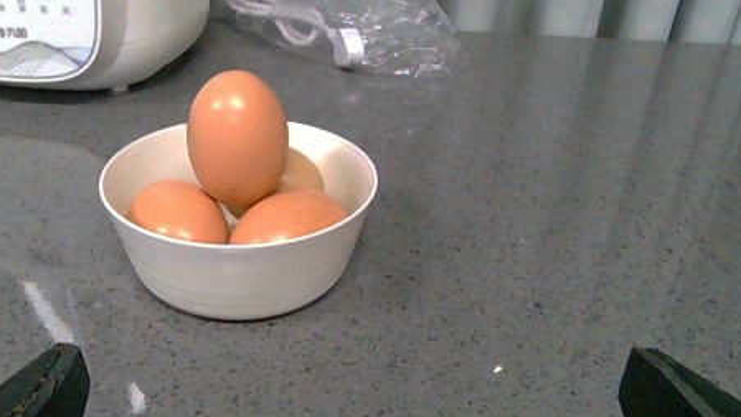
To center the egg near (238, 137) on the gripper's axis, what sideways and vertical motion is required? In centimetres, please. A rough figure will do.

3 centimetres left and 4 centimetres down

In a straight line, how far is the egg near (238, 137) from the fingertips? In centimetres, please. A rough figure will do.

~18 centimetres

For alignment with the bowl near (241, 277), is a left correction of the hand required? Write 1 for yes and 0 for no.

1

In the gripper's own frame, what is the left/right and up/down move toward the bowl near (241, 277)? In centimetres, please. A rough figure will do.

3 centimetres left and 8 centimetres down

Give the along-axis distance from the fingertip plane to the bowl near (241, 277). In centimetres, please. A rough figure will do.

~13 centimetres

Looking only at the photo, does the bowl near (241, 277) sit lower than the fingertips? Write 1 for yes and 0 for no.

0

